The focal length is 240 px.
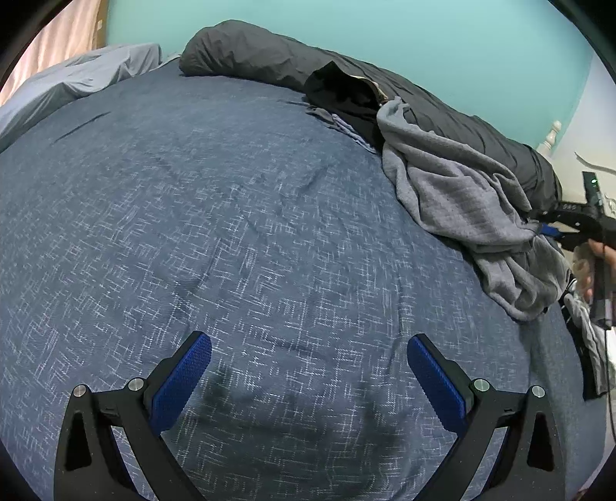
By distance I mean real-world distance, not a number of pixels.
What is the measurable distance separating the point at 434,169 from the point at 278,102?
0.435 meters

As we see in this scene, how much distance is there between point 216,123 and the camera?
35.9cm

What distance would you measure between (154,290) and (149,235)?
0.059 metres

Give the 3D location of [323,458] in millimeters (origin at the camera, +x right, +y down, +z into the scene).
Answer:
(10, 139, 125)

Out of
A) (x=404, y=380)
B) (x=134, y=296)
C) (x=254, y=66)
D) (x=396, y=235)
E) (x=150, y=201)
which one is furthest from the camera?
(x=254, y=66)

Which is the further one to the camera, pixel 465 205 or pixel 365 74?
pixel 365 74

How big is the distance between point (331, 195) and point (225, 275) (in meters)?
0.183

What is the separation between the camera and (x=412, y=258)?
275mm

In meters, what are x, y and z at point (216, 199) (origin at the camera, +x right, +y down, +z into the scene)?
(-0.100, -0.068, 0.237)

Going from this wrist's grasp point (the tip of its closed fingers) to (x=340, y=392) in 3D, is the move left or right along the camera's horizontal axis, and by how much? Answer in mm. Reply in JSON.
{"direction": "right", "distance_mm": 24}

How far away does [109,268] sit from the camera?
0.498ft

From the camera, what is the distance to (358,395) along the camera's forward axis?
0.162 meters

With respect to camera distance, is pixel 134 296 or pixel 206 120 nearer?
pixel 134 296

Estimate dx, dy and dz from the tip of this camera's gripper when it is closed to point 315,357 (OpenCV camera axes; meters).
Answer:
(0.006, 0.039, 0.042)

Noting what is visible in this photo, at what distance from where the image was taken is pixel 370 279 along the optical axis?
0.767 feet

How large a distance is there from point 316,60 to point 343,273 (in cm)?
77.3

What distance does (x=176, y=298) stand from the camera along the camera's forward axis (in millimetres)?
163

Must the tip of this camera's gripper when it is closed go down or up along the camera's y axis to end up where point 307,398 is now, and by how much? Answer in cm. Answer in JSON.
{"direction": "down", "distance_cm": 6.4}

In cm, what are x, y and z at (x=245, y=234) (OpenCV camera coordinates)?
(-6.0, -2.7, 22.1)

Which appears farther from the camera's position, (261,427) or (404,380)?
(404,380)

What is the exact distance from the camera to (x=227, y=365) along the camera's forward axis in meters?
0.149

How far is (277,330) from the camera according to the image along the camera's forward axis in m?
0.176

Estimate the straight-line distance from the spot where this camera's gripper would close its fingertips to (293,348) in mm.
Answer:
53

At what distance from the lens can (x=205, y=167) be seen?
0.878ft

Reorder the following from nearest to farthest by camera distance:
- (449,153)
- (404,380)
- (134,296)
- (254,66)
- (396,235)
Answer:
(134,296) → (404,380) → (396,235) → (449,153) → (254,66)

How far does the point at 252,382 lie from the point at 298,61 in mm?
854

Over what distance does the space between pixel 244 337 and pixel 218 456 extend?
93 millimetres
